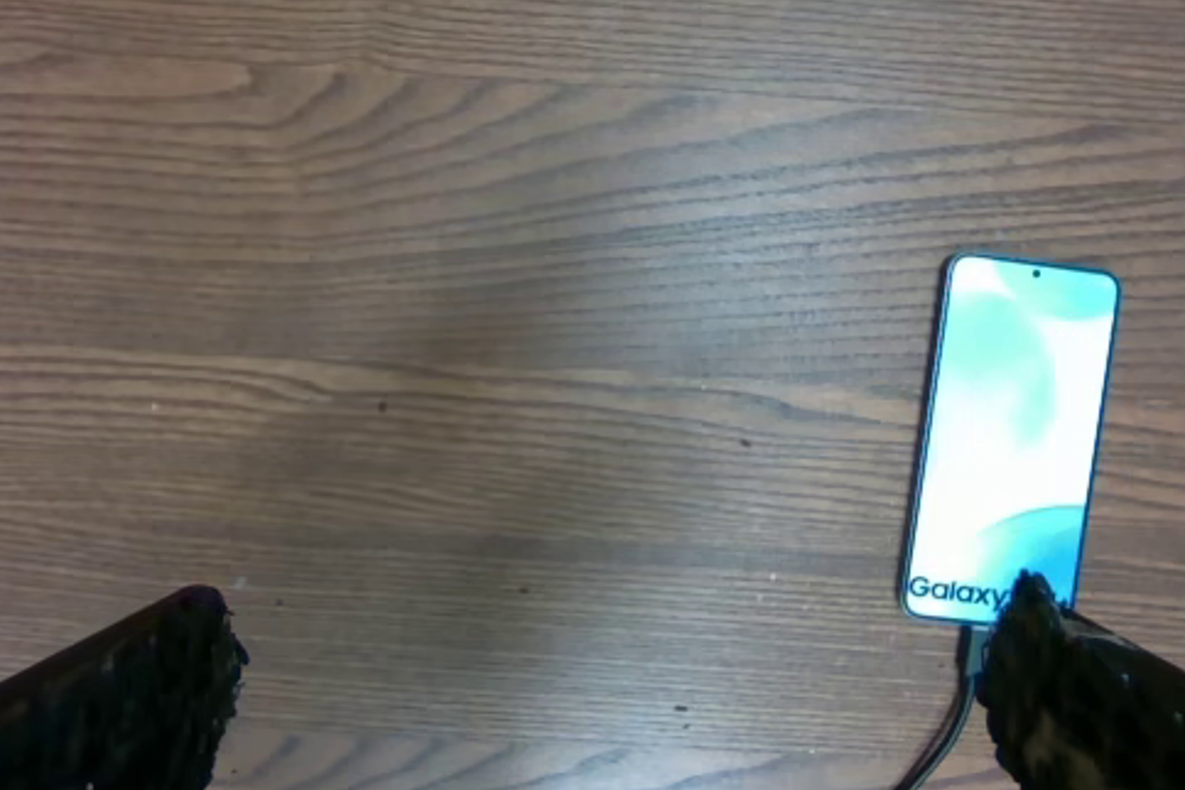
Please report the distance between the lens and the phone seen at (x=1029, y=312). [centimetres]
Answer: It's about 33.8 centimetres away.
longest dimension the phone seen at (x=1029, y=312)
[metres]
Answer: Around 0.157 metres, longest side.
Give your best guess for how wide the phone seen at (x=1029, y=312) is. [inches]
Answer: About 3.0 inches.
